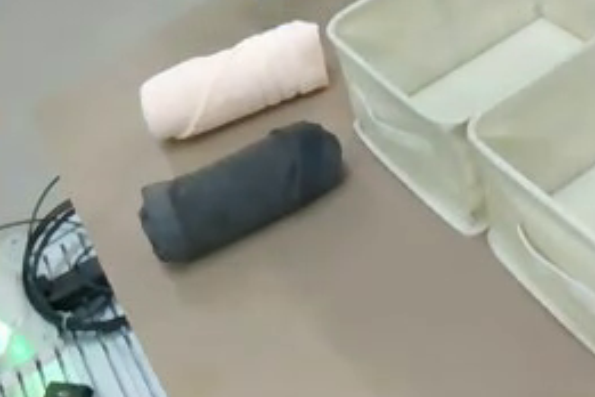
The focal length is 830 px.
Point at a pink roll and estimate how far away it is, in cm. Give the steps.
Pixel: (201, 94)
Opposite edges: (145, 115), (320, 49)
Size in the image = √((320 - 145)² + (115 - 49)²) = 187 px
True size ≈ 21.2 cm
Depth = focal length · true size / size in the image = 830 · 21.2 / 187 = 94.1 cm
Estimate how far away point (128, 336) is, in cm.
96.9
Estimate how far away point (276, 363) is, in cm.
72.1
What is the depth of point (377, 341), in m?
0.712
